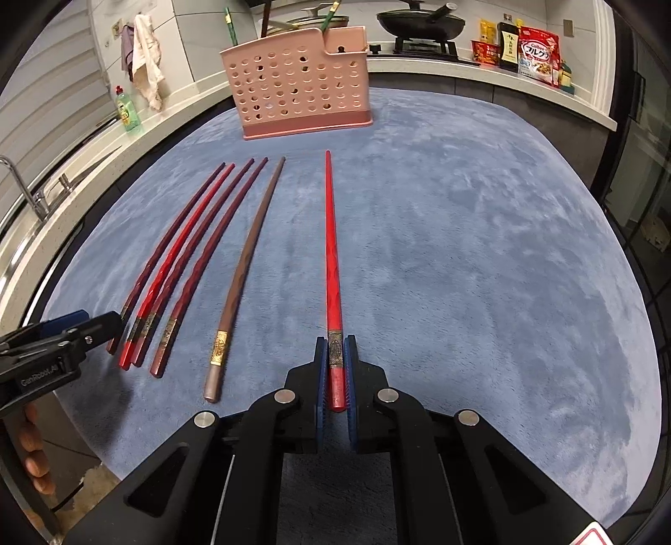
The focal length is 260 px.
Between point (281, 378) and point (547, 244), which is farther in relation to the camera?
point (547, 244)

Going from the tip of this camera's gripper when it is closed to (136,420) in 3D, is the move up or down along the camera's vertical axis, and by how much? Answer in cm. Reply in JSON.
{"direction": "down", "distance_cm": 4.9}

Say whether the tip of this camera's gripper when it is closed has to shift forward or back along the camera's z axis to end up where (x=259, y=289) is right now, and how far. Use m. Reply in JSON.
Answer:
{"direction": "forward", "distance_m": 0.025}

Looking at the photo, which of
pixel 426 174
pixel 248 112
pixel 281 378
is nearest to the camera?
pixel 281 378

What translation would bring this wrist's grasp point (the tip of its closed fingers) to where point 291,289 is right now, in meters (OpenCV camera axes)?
(-0.028, -0.032, 0.023)

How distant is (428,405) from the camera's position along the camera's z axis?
10.4 cm

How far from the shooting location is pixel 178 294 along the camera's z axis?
16.0 cm

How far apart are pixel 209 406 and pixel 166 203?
0.24 metres

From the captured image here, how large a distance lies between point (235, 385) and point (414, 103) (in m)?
0.47

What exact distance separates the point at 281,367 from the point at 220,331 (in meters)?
0.04

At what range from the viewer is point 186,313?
0.15 metres

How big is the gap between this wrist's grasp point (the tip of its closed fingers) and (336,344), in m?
0.006

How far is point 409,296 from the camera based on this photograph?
14.0cm

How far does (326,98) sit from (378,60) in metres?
0.45

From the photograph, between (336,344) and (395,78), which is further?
(395,78)

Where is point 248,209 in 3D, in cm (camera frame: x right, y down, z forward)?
(-7.6, -6.2, 20.7)

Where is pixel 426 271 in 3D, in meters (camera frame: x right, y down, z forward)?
(0.053, -0.006, 0.149)

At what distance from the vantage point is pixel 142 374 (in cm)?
12.5

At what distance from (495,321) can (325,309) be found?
0.314 ft

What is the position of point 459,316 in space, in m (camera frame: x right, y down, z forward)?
(0.065, 0.019, 0.128)

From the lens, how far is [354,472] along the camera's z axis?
9.0 cm

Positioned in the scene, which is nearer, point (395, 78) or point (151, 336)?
point (151, 336)

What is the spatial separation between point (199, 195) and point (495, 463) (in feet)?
0.98

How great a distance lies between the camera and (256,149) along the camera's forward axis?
289 millimetres

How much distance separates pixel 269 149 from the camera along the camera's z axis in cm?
28.2

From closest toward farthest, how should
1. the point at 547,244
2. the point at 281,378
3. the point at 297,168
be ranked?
1. the point at 281,378
2. the point at 547,244
3. the point at 297,168

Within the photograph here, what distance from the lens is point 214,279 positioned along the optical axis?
163mm
